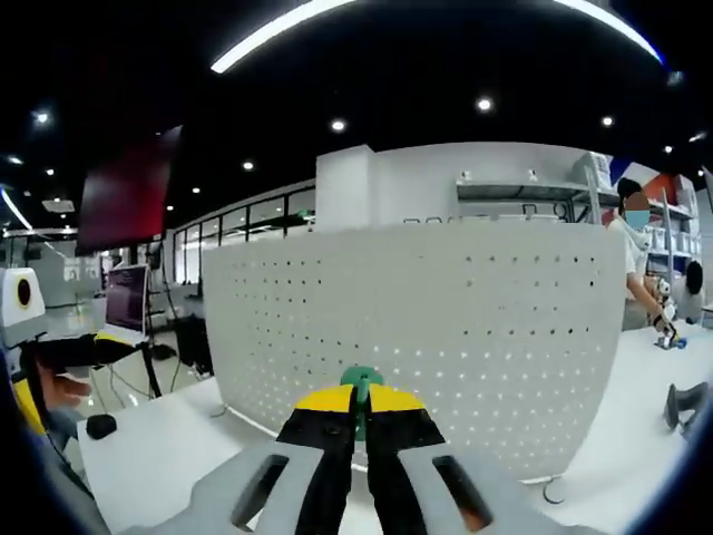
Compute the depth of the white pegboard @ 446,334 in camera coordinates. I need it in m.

0.237m

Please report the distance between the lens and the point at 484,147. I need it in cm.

222.9cm

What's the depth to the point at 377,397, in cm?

9.7cm

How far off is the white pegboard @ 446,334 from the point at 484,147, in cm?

290.5cm

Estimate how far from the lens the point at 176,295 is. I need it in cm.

377.2cm

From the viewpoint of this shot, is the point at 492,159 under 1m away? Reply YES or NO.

NO

